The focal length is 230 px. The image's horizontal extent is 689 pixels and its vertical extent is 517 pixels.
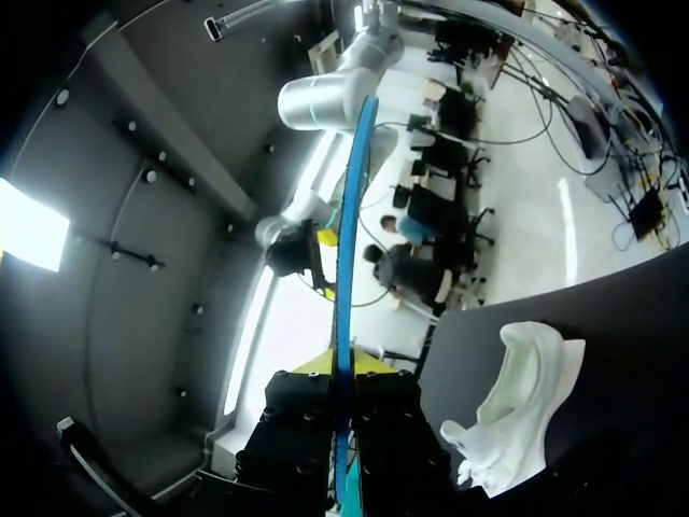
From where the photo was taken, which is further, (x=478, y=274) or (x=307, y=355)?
(x=307, y=355)

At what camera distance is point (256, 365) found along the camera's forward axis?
310.2 centimetres

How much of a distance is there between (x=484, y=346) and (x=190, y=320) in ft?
11.170

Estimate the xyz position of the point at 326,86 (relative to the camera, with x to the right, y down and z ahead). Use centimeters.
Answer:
(-3.3, -31.7, 31.4)

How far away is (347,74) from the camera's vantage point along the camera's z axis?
1.003 ft

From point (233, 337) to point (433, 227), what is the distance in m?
3.028

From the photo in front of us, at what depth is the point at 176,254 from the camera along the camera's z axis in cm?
219.6

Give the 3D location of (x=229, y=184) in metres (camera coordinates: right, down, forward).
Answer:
(-1.374, -0.949, 2.347)

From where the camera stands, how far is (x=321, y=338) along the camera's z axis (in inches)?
120.98

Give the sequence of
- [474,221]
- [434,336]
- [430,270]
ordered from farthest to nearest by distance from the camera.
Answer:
[474,221]
[430,270]
[434,336]

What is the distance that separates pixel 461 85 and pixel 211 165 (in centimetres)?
478.0

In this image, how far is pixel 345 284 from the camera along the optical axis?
10.2 cm

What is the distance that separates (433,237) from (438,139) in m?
1.274

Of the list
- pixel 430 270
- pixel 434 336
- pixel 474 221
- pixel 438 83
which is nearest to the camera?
pixel 434 336

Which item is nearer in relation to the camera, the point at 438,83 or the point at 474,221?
the point at 474,221

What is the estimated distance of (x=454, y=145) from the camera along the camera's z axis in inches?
104.78

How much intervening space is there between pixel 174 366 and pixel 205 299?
115.2 centimetres

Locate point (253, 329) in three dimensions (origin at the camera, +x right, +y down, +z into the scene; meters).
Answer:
(-1.275, 0.902, 2.902)

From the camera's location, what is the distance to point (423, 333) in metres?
3.013

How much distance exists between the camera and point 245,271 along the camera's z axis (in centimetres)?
311.1

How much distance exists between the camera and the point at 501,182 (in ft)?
6.297

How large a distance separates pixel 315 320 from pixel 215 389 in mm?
2048

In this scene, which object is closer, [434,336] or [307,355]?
[434,336]
